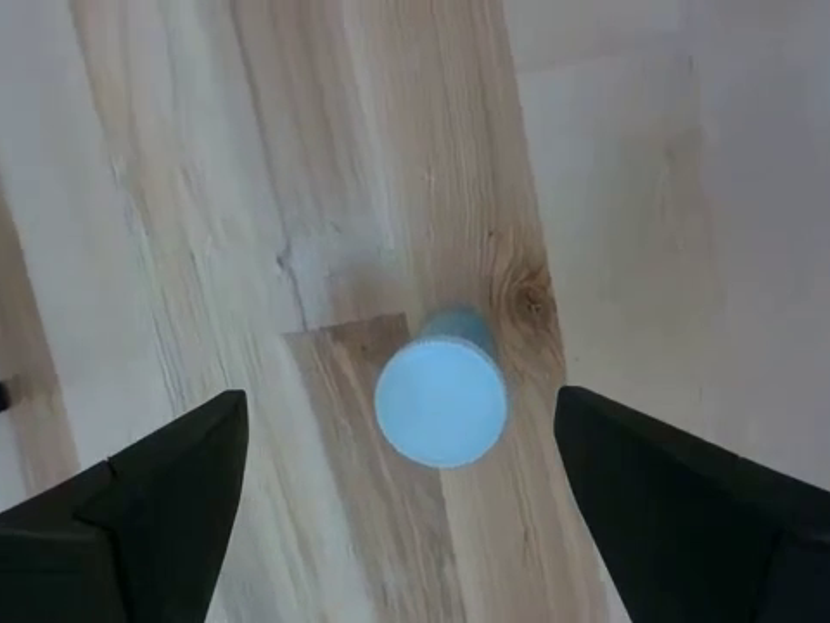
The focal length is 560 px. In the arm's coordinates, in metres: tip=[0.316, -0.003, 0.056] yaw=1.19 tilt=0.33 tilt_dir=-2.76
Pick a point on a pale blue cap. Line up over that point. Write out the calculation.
Pale blue cap: at (440, 402)
Spot straight below the gripper: (403, 411)
Error right in the picture ≈ 0.008 m
Error up in the picture ≈ 0.002 m
Picture right, in the arm's axes = (cos(yaw), sin(yaw)) = (cos(1.19), sin(1.19)) = (0.372, 0.928)
Picture up, in the arm's axes = (-sin(yaw), cos(yaw)) = (-0.928, 0.372)
Move = error right * picture right + error up * picture up = 0.008 * (0.372, 0.928) + 0.002 * (-0.928, 0.372) = (0.001, 0.008) m
Target = tip + move = (0.316, -0.003) + (0.001, 0.008) = (0.317, 0.005) m
Distance to move = sqrt(0.001^2 + 0.008^2) = 0.008 m
Lined up already (within 0.02 m)? 0.008 < 0.02, so yes
